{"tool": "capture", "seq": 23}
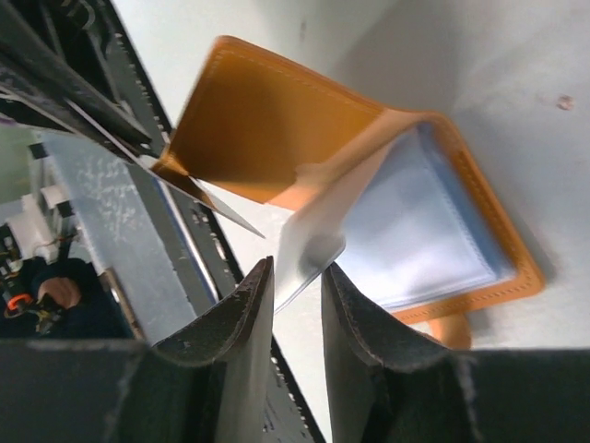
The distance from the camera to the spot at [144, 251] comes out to 48.8 centimetres.
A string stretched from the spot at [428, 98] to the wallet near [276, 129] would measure 6.0 centimetres.
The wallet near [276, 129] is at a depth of 14.6 centimetres.
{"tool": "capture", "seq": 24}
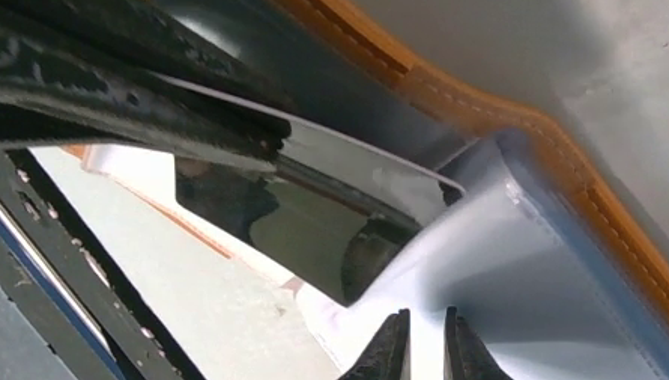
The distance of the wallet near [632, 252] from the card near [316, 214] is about 7.0 centimetres.
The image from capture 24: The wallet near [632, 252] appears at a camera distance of 11.6 centimetres.
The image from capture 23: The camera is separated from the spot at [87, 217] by 67.0 centimetres.
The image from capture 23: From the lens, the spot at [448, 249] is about 15.0 centimetres away.
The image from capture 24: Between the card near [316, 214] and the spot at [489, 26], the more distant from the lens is the card near [316, 214].
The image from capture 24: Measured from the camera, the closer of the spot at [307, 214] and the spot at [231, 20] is the spot at [231, 20].
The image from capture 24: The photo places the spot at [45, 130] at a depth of 11.8 centimetres.
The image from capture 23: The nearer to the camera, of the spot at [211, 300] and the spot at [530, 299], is the spot at [530, 299].
